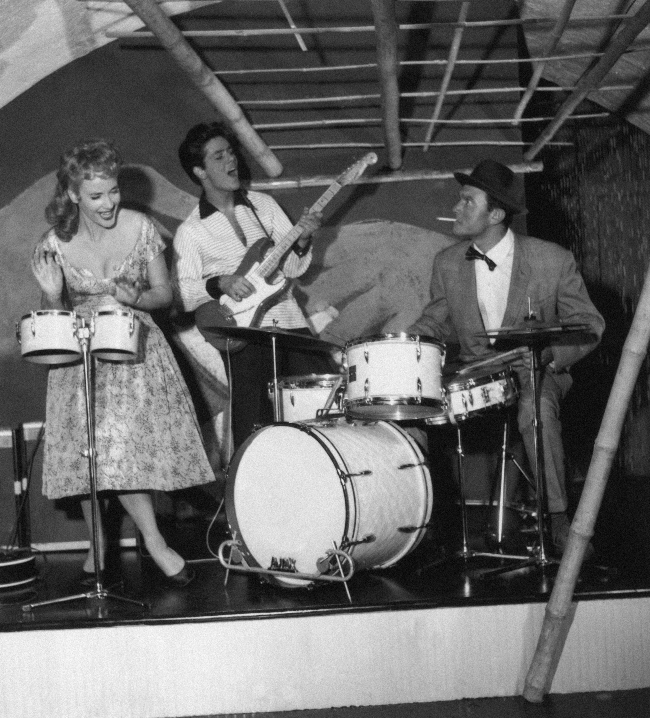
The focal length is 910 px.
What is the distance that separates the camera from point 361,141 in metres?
5.93

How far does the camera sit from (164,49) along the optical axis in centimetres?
593

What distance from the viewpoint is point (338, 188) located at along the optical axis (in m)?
4.99

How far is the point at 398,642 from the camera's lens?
3.42 meters

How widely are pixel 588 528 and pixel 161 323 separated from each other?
3.58 m

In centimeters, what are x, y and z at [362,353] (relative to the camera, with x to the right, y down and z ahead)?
(16, -3, 393)

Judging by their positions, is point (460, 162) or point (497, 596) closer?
point (497, 596)

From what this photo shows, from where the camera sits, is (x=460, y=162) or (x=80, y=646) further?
(x=460, y=162)

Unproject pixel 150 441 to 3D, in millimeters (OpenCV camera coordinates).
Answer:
(-766, 360, 3965)

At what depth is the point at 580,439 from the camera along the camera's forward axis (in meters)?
5.67

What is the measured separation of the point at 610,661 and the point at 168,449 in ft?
6.58

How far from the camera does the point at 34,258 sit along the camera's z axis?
12.9ft

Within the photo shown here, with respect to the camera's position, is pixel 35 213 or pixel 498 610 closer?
pixel 498 610

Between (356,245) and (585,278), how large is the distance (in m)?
1.48

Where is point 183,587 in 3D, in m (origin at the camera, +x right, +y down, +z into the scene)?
(-0.62, 1.00, 3.96)

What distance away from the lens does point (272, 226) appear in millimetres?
5375

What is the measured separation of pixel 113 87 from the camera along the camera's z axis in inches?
234

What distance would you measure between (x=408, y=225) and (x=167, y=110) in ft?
5.75

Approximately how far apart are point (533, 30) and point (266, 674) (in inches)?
170

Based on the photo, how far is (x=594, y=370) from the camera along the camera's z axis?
558cm

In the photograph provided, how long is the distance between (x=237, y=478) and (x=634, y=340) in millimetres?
1836
